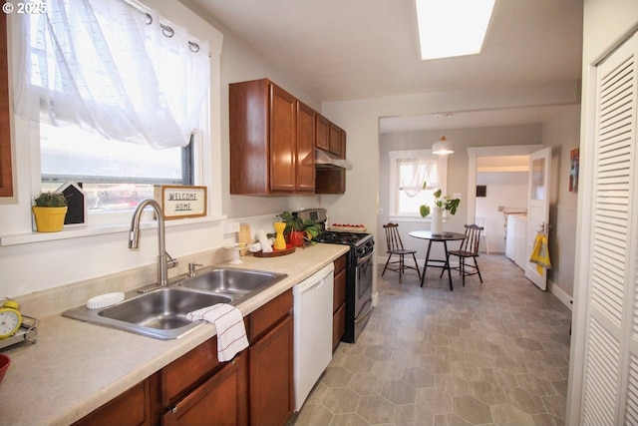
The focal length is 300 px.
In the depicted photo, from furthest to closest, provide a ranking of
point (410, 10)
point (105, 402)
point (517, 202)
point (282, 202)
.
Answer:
1. point (517, 202)
2. point (282, 202)
3. point (410, 10)
4. point (105, 402)

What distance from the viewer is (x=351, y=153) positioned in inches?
142

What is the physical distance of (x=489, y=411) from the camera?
1876mm

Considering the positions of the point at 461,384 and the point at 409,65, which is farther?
the point at 409,65

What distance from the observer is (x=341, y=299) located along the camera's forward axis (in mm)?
2596

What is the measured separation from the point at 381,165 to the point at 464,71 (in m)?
3.08

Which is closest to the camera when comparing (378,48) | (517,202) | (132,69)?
(132,69)

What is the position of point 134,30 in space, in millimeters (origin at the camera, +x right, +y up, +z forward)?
(-837, 826, 1375)

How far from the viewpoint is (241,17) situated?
1960 millimetres

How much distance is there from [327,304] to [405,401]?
0.78 metres

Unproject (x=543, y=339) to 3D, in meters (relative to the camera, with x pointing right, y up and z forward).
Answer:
(2.05, -1.16, 2.78)

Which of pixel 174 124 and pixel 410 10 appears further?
pixel 410 10

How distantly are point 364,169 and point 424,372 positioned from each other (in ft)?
7.08

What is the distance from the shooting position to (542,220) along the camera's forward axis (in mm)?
4285

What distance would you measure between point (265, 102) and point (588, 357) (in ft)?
7.47

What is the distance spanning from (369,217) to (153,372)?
9.63ft

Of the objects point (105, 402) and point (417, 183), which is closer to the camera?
point (105, 402)

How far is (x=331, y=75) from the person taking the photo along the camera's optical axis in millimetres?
2871

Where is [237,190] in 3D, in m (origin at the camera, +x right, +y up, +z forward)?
(-0.57, 0.16, 2.14)

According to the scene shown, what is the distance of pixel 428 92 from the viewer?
10.9 ft

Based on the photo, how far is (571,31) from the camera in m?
2.08

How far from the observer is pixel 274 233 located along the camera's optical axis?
2619 millimetres

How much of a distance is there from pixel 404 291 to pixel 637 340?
3.06 m
